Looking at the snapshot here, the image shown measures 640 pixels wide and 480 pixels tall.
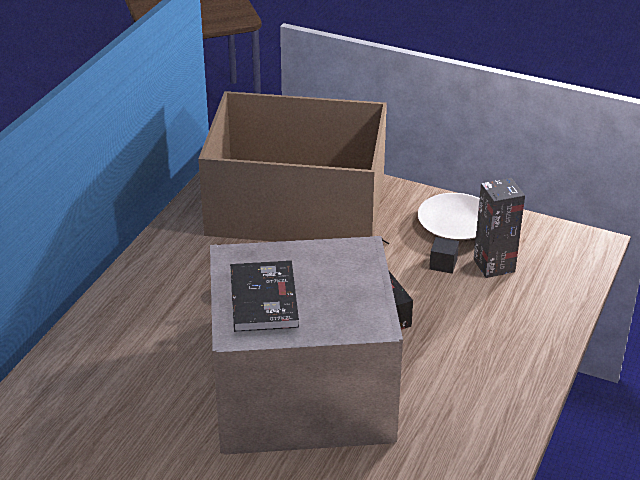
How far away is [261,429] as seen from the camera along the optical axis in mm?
2277

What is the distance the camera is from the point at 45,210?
260.1 centimetres

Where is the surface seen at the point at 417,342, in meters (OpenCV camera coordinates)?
(0.208, 0.218, 2.561)

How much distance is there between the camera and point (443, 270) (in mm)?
2745

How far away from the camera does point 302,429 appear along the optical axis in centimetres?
228.7

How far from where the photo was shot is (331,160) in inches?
119.29

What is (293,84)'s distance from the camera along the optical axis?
343.5 cm

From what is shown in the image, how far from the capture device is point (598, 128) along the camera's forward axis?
3.102 m

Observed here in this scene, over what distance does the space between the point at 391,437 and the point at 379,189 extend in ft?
2.552

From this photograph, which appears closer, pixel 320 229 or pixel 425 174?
pixel 320 229

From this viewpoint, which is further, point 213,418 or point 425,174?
point 425,174

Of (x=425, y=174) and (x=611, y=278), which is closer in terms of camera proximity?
(x=611, y=278)

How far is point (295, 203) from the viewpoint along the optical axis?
2762 millimetres

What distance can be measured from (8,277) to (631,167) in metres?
1.604

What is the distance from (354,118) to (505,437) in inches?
37.41

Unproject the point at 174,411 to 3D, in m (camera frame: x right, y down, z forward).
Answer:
(-0.290, 0.342, 2.401)

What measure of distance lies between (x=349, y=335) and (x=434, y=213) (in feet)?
2.624
